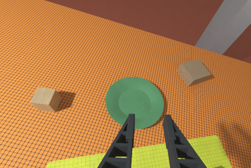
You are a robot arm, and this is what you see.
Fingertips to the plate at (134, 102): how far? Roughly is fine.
Around 34 cm to the plate at (134, 102).
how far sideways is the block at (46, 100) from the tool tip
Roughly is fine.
Roughly 28 cm to the left.
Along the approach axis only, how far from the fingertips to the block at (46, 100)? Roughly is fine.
20 cm along the approach axis.
